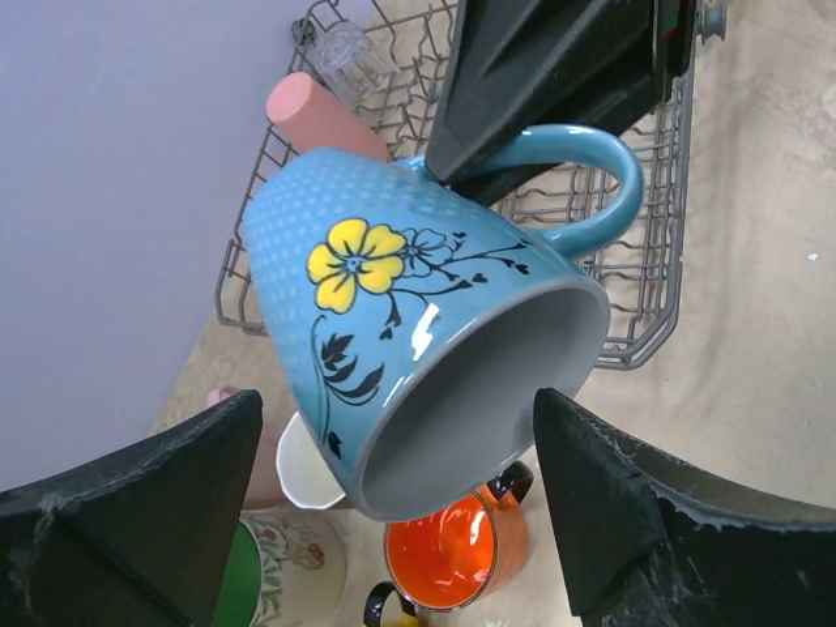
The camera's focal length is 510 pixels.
- Of the pink tumbler and the orange mug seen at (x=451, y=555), how many sit further left in the photo than the orange mug: one or none?
= one
- Which way, left or right in the image, would the orange mug be shoved if the pink tumbler were pushed straight into it?
= right
- In top-left-origin pixel coordinates, is the y of the orange mug minus the y of the pink tumbler negative or positive?
= positive
